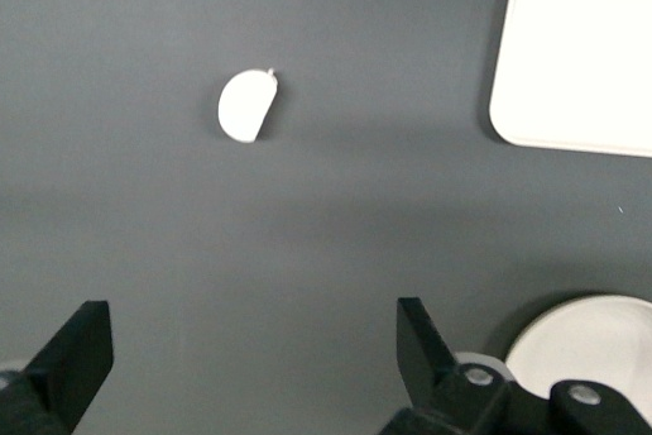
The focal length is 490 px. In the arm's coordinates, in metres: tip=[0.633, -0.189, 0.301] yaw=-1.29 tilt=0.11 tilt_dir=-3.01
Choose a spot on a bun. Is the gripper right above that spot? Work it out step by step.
Bun: at (247, 105)
Going straight down, the gripper lands at: (281, 148)
Error right in the picture ~ -0.028 m
Error up in the picture ~ 0.044 m
Picture right, in the arm's axes = (cos(yaw), sin(yaw)) = (cos(-1.29), sin(-1.29)) = (0.277, -0.961)
Picture up, in the arm's axes = (-sin(yaw), cos(yaw)) = (0.961, 0.277)
Move = error right * picture right + error up * picture up = -0.028 * (0.277, -0.961) + 0.044 * (0.961, 0.277) = (0.035, 0.039) m
Target = tip + move = (0.633, -0.189) + (0.035, 0.039) = (0.668, -0.150) m
Distance to move = sqrt(0.035**2 + 0.039**2) = 0.052 m
Lined up (within 0.02 m)? 0.052 >= 0.02, so no
